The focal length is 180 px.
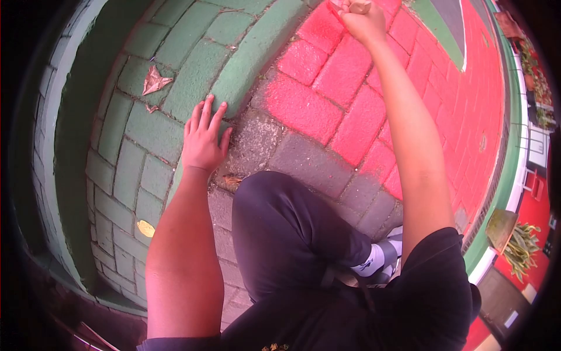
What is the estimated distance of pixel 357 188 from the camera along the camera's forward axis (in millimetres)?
472

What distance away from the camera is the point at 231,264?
0.493 meters

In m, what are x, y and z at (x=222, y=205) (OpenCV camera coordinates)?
(-0.167, 0.080, 0.438)

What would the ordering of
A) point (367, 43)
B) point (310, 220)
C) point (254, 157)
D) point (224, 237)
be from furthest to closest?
point (224, 237)
point (254, 157)
point (310, 220)
point (367, 43)

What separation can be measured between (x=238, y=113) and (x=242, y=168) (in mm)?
130

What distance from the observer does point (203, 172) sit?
32.9 cm

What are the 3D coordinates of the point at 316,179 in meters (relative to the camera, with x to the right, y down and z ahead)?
(0.073, 0.014, 0.449)

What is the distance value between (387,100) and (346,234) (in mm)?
311

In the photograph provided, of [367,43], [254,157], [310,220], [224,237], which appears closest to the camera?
[367,43]

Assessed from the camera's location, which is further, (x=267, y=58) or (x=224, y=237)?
(x=224, y=237)

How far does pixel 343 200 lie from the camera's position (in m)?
0.477

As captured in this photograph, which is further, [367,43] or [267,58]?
[267,58]

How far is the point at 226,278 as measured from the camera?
509 millimetres

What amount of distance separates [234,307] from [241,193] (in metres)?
0.581

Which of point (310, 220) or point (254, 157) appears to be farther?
point (254, 157)

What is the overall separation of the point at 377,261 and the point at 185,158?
58.8 centimetres

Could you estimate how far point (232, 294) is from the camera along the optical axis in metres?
0.537

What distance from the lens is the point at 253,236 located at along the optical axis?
0.310m

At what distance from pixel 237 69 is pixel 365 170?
1.355 ft

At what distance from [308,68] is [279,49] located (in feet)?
0.276

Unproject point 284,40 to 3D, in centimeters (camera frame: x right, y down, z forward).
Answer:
(-0.7, -31.8, 34.0)

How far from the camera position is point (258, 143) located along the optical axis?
0.415 metres

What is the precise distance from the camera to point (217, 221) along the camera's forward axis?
0.450m
